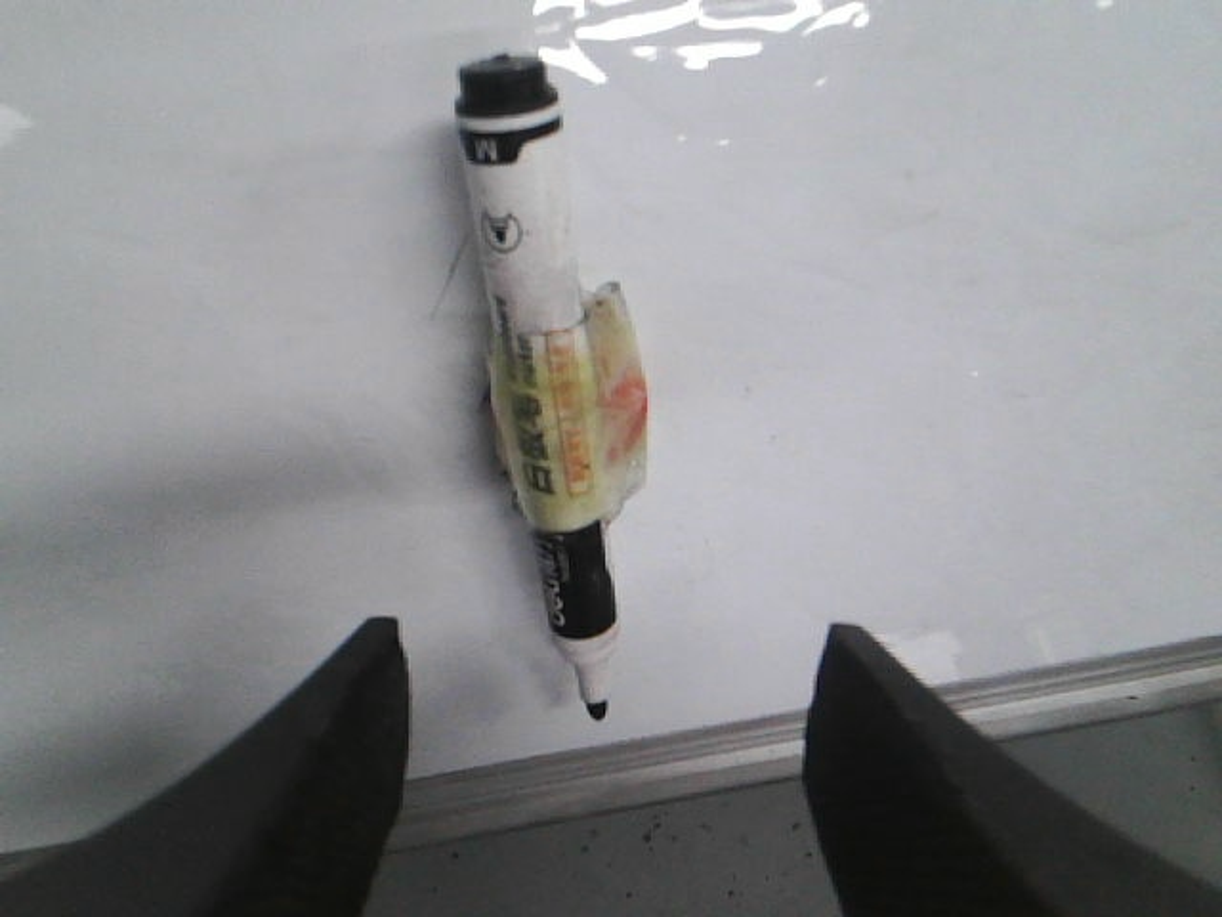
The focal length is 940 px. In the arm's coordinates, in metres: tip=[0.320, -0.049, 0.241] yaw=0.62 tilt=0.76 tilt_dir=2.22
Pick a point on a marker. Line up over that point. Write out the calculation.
Marker: at (545, 386)
Where the gripper would land: (603, 758)
Offset right in the image ≈ -0.012 m
Offset up in the image ≈ 0.053 m
Image right, in the arm's axes = (cos(yaw), sin(yaw)) = (cos(0.62), sin(0.62)) = (0.814, 0.581)
Image up, in the arm's axes = (-sin(yaw), cos(yaw)) = (-0.581, 0.814)
Move = offset right × image right + offset up × image up = -0.012 × (0.814, 0.581) + 0.053 × (-0.581, 0.814) = (-0.041, 0.036) m
New position = tip + move = (0.320, -0.049) + (-0.041, 0.036) = (0.279, -0.013) m
Distance to move = √((-0.041)² + 0.036²) = 0.055 m
Already lined up (within 0.02 m)? 0.055 ≥ 0.02, so no
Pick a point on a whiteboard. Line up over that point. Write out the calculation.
Whiteboard: at (905, 237)
Where the gripper would land: (603, 758)
Offset right in the image ≈ 0.057 m
Offset up in the image ≈ 0.093 m
Image right, in the arm's axes = (cos(yaw), sin(yaw)) = (cos(0.62), sin(0.62)) = (0.814, 0.581)
Image up, in the arm's axes = (-sin(yaw), cos(yaw)) = (-0.581, 0.814)
Move = offset right × image right + offset up × image up = 0.057 × (0.814, 0.581) + 0.093 × (-0.581, 0.814) = (-0.008, 0.109) m
New position = tip + move = (0.320, -0.049) + (-0.008, 0.109) = (0.312, 0.060) m
Distance to move = √((-0.008)² + 0.109²) = 0.109 m
Already lined up (within 0.02 m)? 0.109 ≥ 0.02, so no
